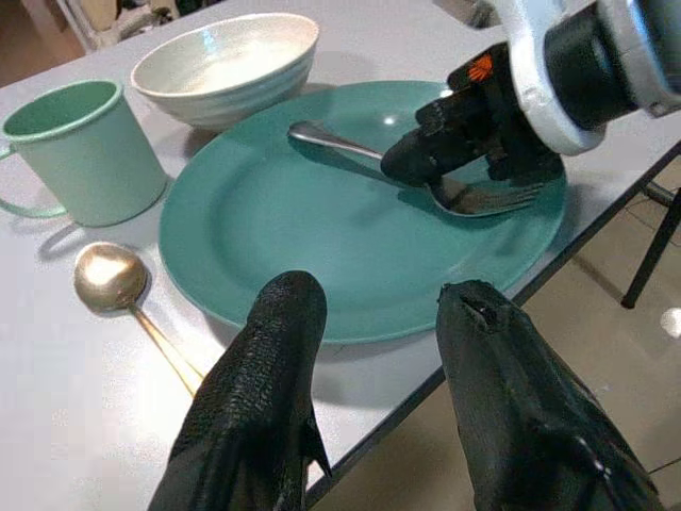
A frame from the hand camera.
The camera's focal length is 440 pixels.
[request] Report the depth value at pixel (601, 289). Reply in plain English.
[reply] 94.1 centimeters, roughly.
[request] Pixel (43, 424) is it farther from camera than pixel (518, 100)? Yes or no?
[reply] yes
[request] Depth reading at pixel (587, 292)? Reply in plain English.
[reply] About 94.2 centimeters from the camera.
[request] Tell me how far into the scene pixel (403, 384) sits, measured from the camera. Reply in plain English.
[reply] 19.3 centimeters from the camera.
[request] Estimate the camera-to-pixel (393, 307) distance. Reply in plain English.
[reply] About 21.3 centimeters from the camera.
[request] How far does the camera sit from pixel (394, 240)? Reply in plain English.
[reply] It's 24.8 centimeters away.
